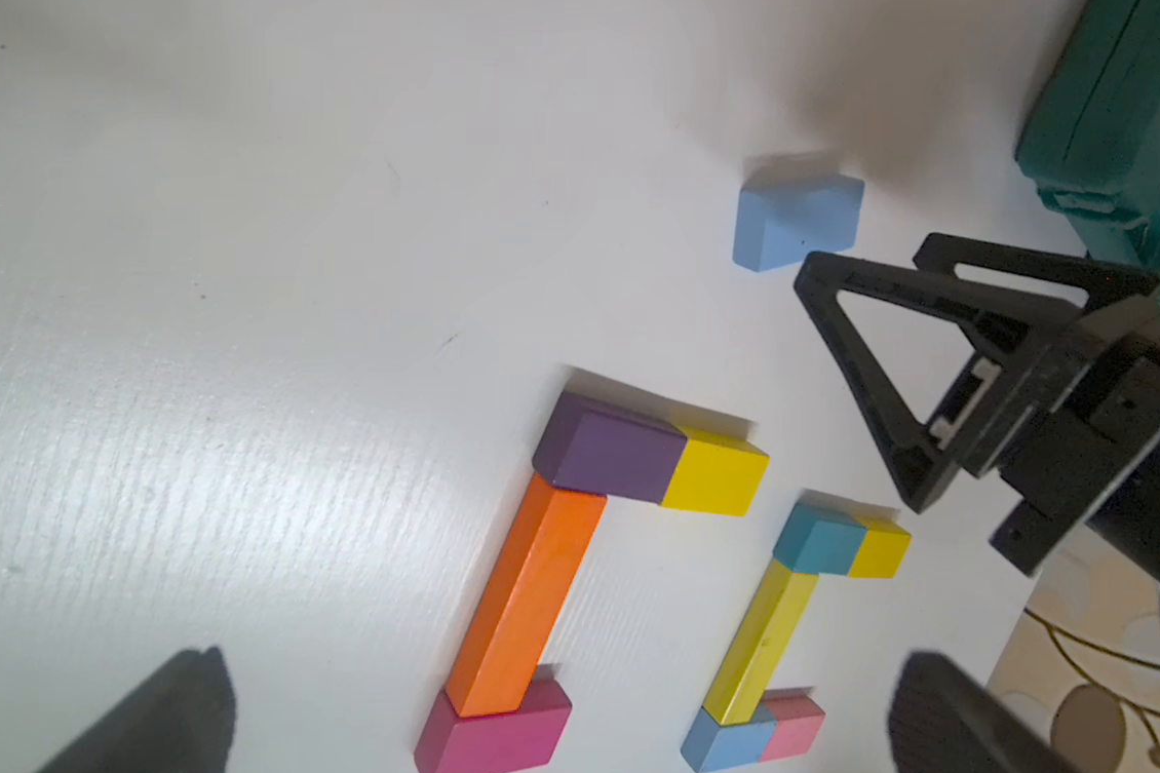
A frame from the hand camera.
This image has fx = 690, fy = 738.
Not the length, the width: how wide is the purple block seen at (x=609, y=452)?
About 0.031 m
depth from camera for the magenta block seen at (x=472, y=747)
About 0.261 m
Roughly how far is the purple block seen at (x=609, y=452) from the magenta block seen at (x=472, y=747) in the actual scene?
About 0.119 m
